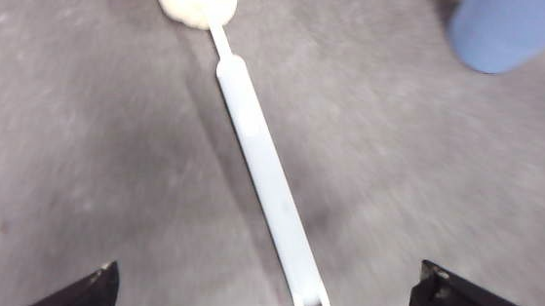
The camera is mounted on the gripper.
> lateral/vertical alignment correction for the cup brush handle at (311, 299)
2.4 centimeters right, then 7.8 centimeters down.
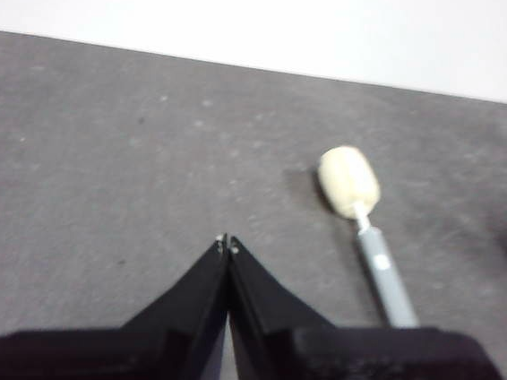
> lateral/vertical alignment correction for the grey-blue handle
13.3 centimeters right, then 14.0 centimeters down.
